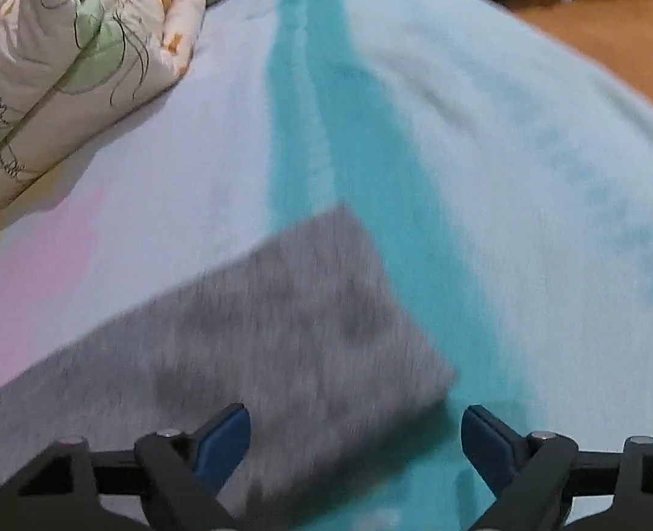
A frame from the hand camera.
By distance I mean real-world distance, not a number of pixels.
Point <105, 22> and point <520, 178> sit about 48.5 centimeters from each other.
Between point <40, 41> and point <598, 358>, the one more in the foreground is point <598, 358>.
The estimated depth of point <520, 178> from the camera is 21.9 centimeters.
For point <6, 345> versus point <589, 17>, the deeper object is point <589, 17>.
In camera coordinates, point <175, 523> has a depth of 6.0 centimeters.
The depth at point <105, 22> is 43.4 centimeters.
